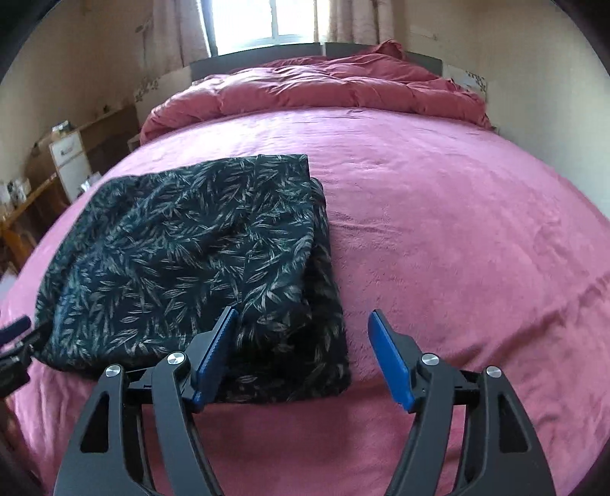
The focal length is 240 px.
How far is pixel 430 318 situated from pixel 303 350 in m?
0.09

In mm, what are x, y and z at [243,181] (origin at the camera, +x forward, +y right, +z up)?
(180, -50, 60)

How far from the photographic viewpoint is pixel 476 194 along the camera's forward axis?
10.35 inches

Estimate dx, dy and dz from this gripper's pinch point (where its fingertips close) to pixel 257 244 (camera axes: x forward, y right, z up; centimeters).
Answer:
(1.0, -3.0, 4.3)

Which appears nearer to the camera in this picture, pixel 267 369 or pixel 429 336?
pixel 267 369

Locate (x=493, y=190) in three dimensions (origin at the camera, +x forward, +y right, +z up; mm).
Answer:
(276, 302, 103)

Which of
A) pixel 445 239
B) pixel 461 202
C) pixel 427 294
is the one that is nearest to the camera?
pixel 427 294

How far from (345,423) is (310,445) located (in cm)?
2.3

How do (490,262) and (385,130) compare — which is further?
(385,130)

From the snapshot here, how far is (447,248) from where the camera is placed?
187 mm

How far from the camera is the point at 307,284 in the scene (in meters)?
0.12

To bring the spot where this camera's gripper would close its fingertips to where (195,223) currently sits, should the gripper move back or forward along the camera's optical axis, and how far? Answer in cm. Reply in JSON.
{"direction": "forward", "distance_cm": 3.0}

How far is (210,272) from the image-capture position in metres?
0.13

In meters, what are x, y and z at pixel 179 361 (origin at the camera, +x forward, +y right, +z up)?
(0.067, -0.044, -0.037)

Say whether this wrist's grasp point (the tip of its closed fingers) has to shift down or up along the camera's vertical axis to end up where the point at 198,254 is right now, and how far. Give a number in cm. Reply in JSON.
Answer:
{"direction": "up", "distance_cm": 3.7}

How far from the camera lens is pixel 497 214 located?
228mm

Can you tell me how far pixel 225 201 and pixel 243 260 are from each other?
0.06 m

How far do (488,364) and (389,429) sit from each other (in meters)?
0.08

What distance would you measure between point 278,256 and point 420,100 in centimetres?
108.7

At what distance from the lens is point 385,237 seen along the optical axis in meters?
0.20

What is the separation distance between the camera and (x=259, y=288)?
0.373ft

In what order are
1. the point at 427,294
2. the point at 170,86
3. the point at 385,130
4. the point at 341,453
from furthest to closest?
the point at 170,86
the point at 385,130
the point at 427,294
the point at 341,453

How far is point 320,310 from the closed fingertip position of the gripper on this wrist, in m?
0.02

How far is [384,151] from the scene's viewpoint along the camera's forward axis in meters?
0.37

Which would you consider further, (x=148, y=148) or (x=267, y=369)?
(x=148, y=148)

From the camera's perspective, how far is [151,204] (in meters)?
0.17

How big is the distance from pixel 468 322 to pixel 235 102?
1.01 meters
